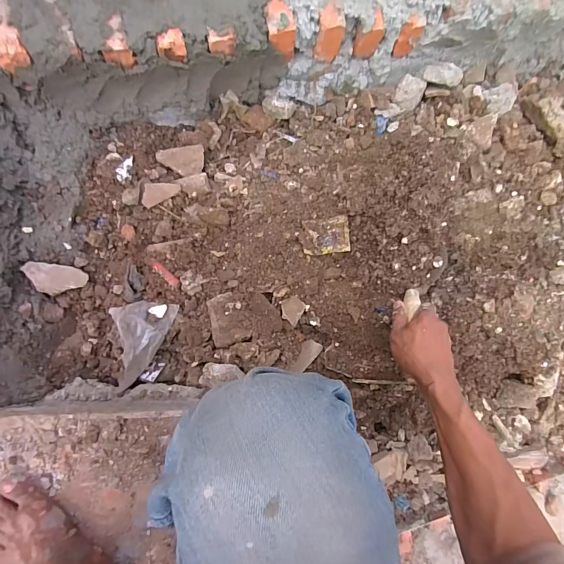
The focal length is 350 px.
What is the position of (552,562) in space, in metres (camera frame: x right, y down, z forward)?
(0.237, 0.246, 0.284)

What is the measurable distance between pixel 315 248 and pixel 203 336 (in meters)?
0.247

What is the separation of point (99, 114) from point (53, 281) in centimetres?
29.3

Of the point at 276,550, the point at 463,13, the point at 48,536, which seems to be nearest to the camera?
the point at 276,550

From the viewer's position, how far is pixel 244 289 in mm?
621

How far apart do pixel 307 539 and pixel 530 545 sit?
0.886ft

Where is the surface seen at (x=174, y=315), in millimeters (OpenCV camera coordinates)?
(-188, 62, 636)

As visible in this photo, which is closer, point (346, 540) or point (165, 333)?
point (346, 540)

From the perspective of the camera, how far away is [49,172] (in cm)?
61.9

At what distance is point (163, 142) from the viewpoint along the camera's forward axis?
685mm

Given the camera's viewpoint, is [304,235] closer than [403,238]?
No

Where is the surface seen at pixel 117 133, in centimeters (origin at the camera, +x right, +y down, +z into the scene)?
(-28.7, -25.8, 65.5)

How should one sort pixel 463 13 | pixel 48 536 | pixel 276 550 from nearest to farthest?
pixel 276 550
pixel 48 536
pixel 463 13

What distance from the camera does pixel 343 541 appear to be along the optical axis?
18.2 cm

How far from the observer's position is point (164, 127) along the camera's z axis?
688 mm

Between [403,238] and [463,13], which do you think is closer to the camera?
[403,238]

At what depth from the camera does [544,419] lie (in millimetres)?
580

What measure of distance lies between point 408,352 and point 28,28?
68.1 cm

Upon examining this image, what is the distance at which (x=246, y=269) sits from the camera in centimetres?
62.7

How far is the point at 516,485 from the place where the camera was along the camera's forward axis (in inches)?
13.41

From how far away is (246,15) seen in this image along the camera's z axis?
0.569 m

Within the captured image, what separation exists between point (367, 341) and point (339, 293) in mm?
92

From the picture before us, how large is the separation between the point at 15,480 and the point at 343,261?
0.588 metres
